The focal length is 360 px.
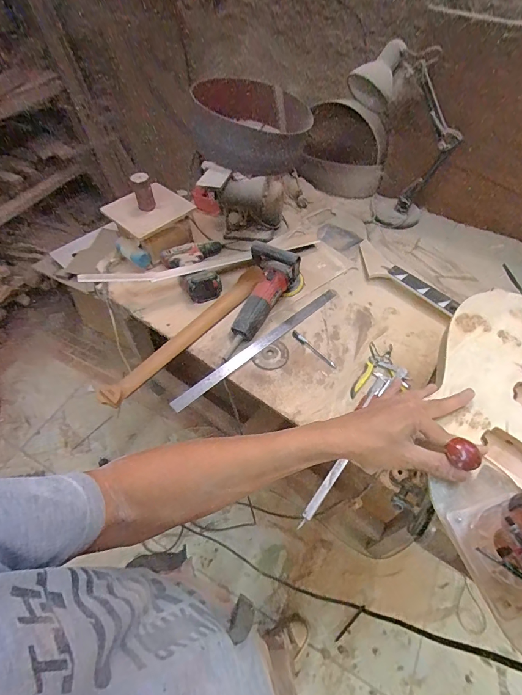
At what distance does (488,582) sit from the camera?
0.32 metres

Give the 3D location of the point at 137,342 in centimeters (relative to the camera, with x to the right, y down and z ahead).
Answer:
(-45.2, -1.9, 131.1)

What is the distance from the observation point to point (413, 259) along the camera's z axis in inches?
41.26

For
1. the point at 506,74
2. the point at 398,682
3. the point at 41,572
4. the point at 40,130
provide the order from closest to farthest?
the point at 41,572
the point at 506,74
the point at 398,682
the point at 40,130

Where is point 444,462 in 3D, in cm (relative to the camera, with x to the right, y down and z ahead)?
(18.6, 11.6, 36.3)

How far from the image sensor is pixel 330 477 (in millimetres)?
677

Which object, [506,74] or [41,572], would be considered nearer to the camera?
[41,572]

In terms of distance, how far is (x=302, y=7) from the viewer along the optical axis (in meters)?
1.05

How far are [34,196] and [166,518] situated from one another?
6.125 feet

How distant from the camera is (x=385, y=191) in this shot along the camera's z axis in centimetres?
121.8

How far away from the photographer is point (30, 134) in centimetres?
148.4

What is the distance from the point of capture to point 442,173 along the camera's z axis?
1.05 meters

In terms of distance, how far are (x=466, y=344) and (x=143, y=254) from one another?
2.768ft

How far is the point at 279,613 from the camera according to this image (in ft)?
3.71

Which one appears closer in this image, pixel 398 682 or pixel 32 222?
pixel 398 682

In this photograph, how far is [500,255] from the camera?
1029mm

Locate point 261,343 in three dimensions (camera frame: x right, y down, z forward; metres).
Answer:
(0.002, -0.010, 0.871)

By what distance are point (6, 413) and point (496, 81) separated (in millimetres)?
2033

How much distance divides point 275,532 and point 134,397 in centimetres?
78.8

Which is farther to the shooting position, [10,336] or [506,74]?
[10,336]

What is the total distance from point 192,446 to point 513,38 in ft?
3.59

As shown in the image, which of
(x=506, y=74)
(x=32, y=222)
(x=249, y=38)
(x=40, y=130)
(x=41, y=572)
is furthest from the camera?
(x=32, y=222)

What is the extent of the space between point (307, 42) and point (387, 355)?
1.05 meters
